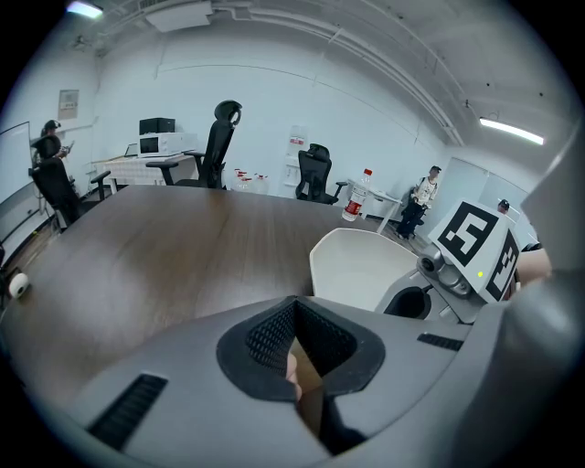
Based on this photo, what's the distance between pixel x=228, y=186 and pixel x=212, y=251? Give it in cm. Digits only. 220.2
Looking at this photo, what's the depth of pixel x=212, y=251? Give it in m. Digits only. 0.275
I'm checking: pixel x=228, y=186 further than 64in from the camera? Yes.
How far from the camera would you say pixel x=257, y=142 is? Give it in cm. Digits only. 190.6
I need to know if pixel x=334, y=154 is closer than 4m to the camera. Yes.
